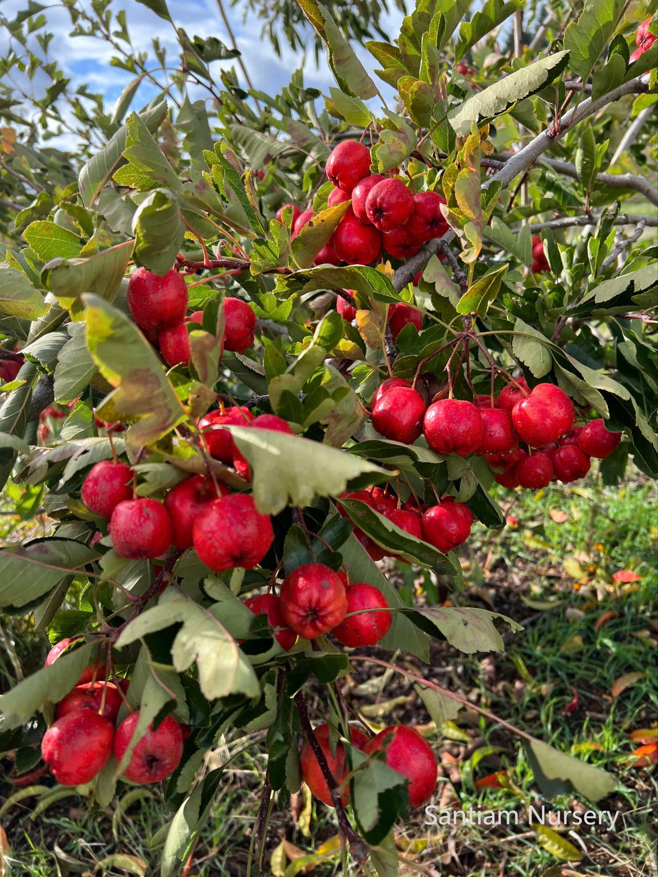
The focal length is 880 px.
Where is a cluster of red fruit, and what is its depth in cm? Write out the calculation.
Position in the image: (499, 431)
Edges: (371, 406), (613, 450)
Apparent span = sqrt((613 - 371)^2 + (450 - 406)^2) = 246 px
True span ≈ 10.0 cm
Depth = focal length * true span / apparent span = 880 * 10.0 / 246 = 35.8 cm
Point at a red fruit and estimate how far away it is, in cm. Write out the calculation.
Position in the image: (232, 533)
Edges: (192, 540), (271, 525)
Apparent span = sqrt((271 - 192)^2 + (540 - 525)^2) = 80 px
True span ≈ 2.5 cm
Depth = focal length * true span / apparent span = 880 * 2.5 / 80 = 27.5 cm
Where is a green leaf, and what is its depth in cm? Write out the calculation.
Position in the image: (297, 477)
Edges: (241, 453), (389, 474)
Apparent span = sqrt((389 - 241)^2 + (474 - 453)^2) = 149 px
True span ≈ 4.2 cm
Depth = focal length * true span / apparent span = 880 * 4.2 / 149 = 24.8 cm
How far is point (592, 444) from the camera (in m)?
0.432
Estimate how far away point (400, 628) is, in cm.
35.1
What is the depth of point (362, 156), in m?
0.414
